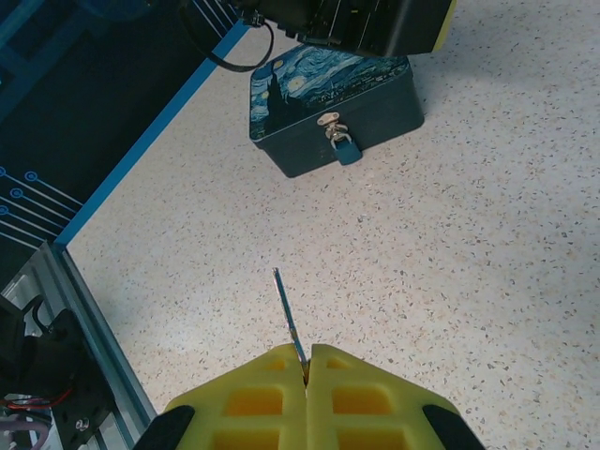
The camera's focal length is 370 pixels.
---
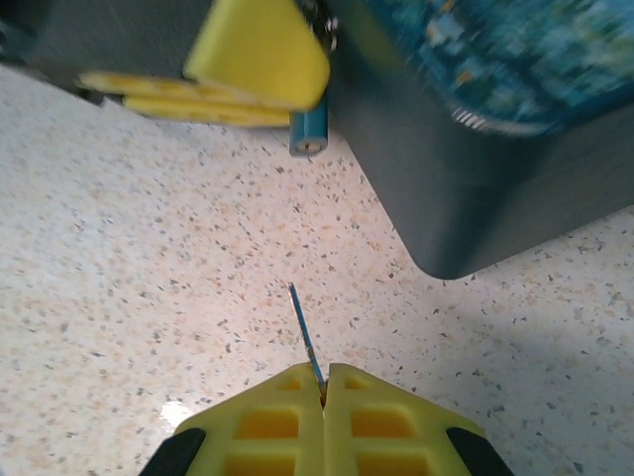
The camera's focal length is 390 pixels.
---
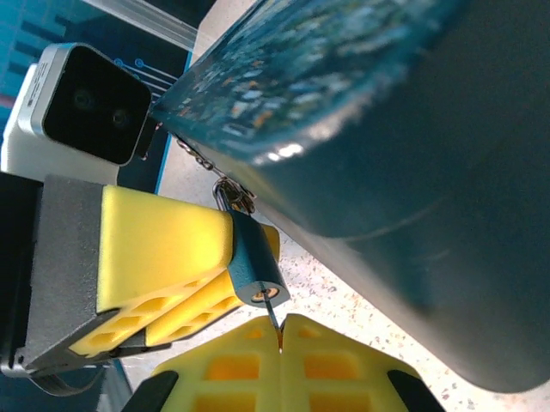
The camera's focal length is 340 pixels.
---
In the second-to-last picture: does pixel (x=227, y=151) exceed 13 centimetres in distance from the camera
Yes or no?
yes

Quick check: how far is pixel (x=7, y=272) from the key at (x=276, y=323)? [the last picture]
~9.2 centimetres

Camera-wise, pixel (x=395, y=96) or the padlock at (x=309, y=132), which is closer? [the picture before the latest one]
pixel (x=395, y=96)

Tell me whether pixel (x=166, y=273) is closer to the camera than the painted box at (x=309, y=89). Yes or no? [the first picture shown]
no

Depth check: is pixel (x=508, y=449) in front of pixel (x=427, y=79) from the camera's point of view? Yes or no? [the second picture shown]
no

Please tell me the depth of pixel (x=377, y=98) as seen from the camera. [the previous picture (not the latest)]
~10.0 centimetres

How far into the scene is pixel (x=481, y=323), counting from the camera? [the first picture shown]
~27.1 centimetres

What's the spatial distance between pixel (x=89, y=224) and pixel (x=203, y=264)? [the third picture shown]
~3.5 centimetres

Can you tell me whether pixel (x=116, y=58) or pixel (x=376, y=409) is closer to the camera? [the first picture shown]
pixel (x=376, y=409)

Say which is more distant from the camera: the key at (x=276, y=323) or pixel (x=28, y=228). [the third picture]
pixel (x=28, y=228)

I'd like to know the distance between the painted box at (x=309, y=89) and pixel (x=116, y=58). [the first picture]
~44.9 centimetres

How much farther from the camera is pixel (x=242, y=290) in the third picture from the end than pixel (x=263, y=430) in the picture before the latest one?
32.2 centimetres

